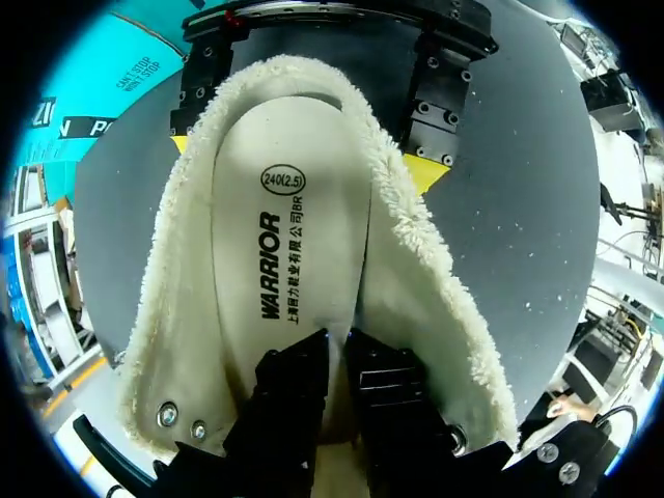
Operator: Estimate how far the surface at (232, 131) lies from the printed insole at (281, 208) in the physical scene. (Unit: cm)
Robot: ~3.8 cm
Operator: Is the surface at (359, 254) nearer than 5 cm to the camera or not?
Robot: no
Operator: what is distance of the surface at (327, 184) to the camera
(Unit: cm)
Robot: ~7.8 cm
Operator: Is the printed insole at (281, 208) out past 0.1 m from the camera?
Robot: no
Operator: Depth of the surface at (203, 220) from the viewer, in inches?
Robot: ~3.0 in
